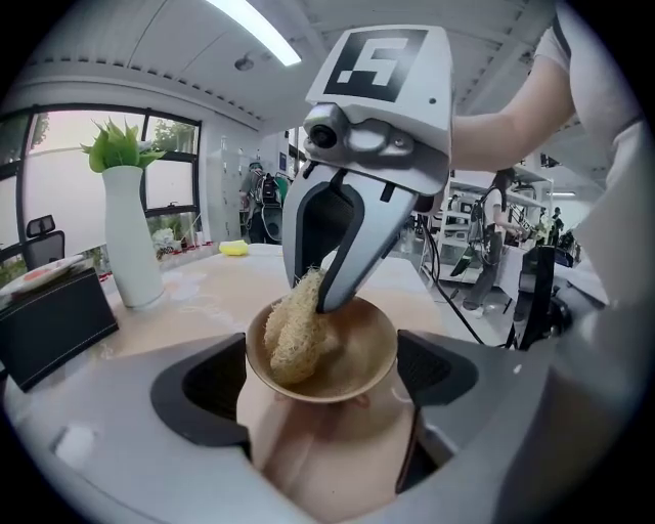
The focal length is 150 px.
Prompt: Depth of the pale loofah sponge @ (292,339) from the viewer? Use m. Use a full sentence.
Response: The estimated depth of the pale loofah sponge @ (292,339) from the camera is 0.112 metres.

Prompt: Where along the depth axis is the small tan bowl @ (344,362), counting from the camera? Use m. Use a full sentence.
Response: Measured from the camera, the small tan bowl @ (344,362) is 0.123 metres away.

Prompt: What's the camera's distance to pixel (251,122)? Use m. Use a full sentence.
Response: The depth at pixel (251,122) is 2.363 metres.

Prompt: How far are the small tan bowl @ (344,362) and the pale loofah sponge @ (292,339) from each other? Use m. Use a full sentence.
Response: The straight-line distance between the small tan bowl @ (344,362) and the pale loofah sponge @ (292,339) is 0.055 metres.

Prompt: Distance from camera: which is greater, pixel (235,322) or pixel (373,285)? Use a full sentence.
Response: Of the two, pixel (235,322) and pixel (373,285), the farther is pixel (373,285).

